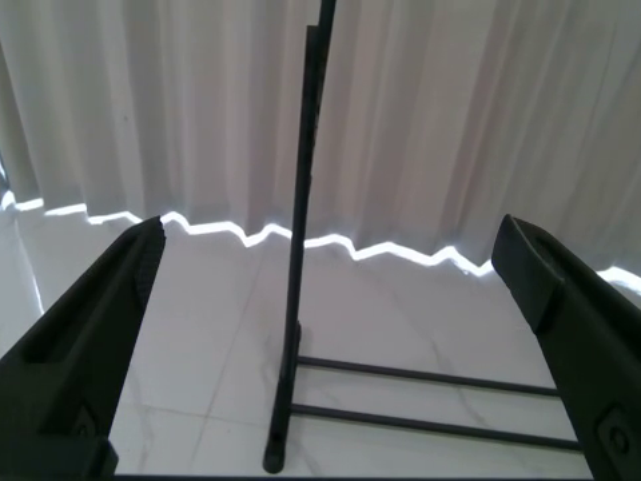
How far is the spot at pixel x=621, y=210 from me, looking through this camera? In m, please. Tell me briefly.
That's 1.36 m.
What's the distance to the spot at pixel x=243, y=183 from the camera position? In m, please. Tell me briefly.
Its depth is about 1.31 m.
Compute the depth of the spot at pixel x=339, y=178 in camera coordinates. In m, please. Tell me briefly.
1.34 m or so.
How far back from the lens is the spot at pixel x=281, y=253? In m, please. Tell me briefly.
The spot at pixel x=281, y=253 sits about 1.42 m away.
